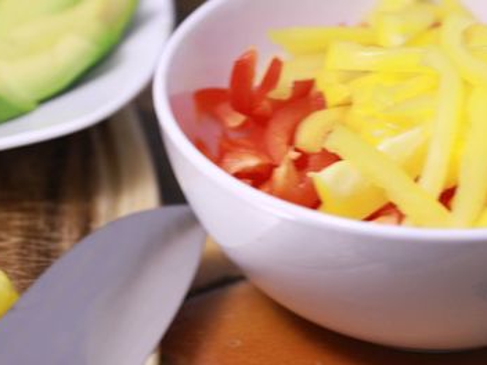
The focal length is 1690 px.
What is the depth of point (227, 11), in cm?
59.8
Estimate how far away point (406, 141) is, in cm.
51.2
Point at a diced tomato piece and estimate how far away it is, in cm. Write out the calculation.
Pixel: (244, 82)
Edges: (241, 112), (249, 50)
Apparent span = √((249 − 241)² + (112 − 50)²) = 63 px
True span ≈ 2.1 cm
Distance = focal length × true span / apparent span = 1690 × 2.1 / 63 = 56.3 cm
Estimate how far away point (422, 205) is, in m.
0.496
